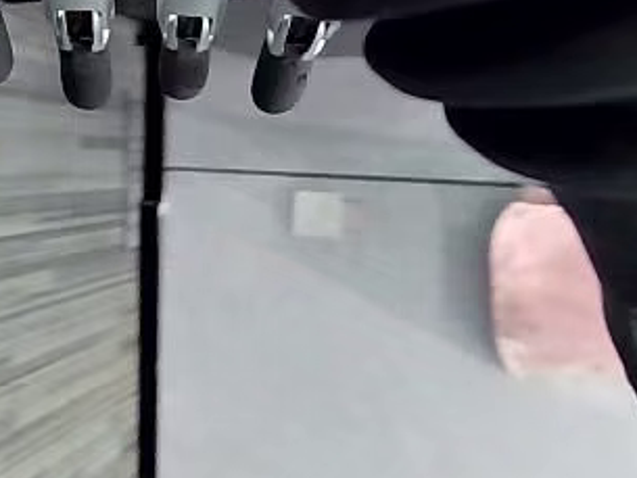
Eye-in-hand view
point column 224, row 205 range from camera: 115 cm
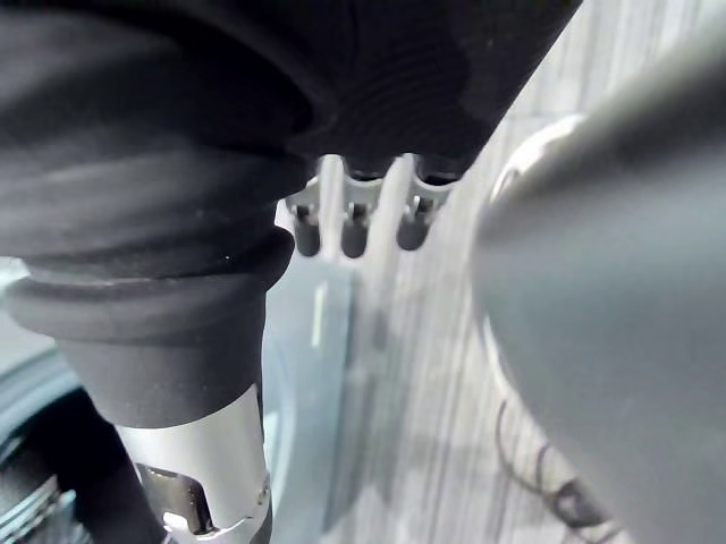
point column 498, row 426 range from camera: 58 cm
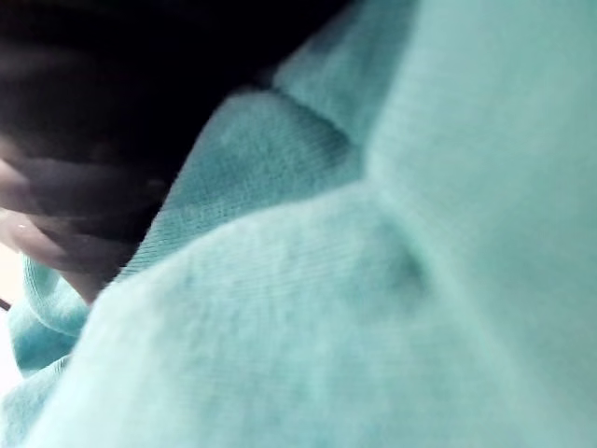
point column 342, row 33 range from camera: 4 cm
